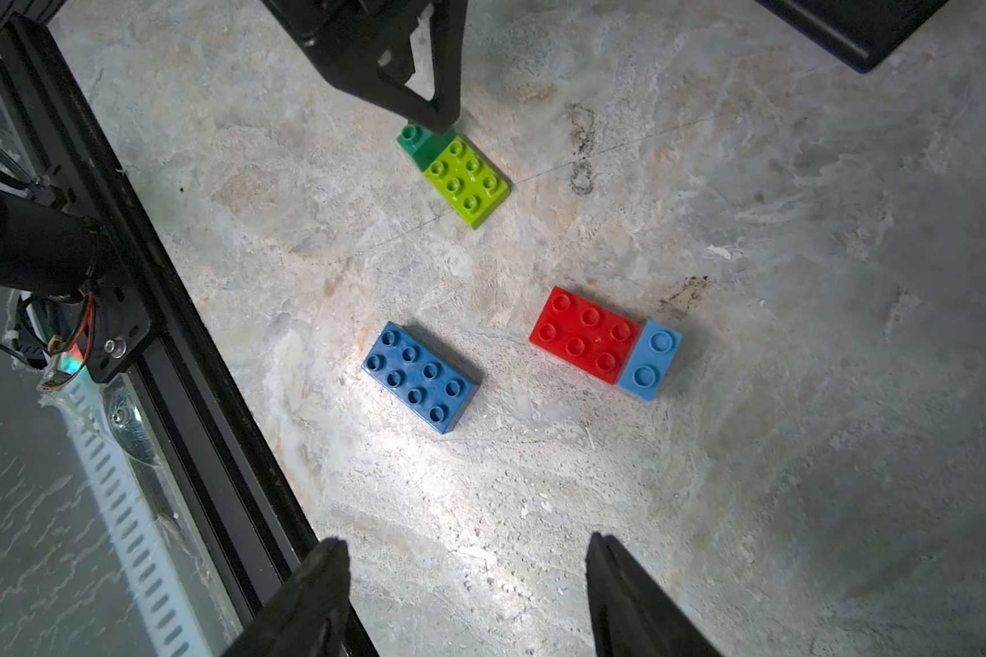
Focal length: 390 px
Query: Moving the dark-blue brick at pixel <419, 376> only sideways to close the gap with the light-blue brick at pixel <650, 359>, does it go left or right?
Result: right
Query: Knock the light-blue brick at pixel <650, 359> into the dark-blue brick at pixel <419, 376>: which way does the dark-blue brick at pixel <419, 376> go on camera, right or left?
Result: left
